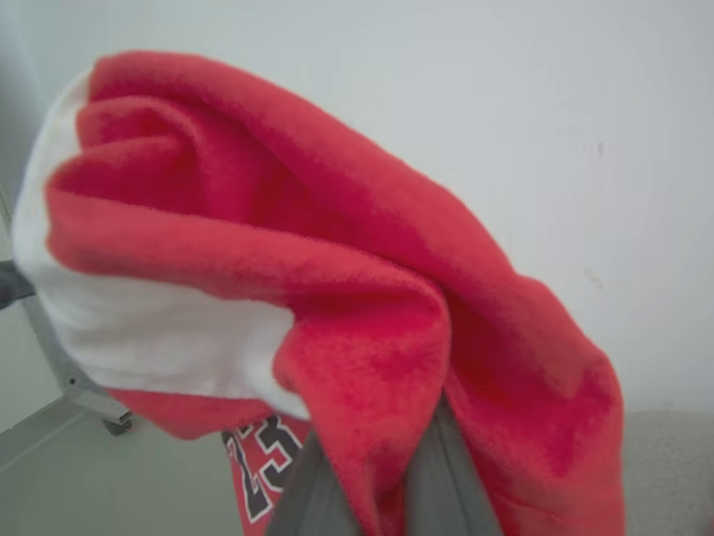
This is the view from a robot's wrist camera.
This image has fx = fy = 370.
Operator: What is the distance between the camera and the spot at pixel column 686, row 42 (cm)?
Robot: 33.6 centimeters
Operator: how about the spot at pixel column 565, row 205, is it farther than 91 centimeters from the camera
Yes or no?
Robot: no
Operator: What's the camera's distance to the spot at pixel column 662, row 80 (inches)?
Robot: 13.9 inches
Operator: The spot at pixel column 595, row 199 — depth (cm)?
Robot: 41.9 centimeters
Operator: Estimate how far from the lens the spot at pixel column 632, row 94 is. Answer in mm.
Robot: 371 millimeters
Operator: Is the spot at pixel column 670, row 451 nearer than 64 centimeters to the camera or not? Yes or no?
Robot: yes
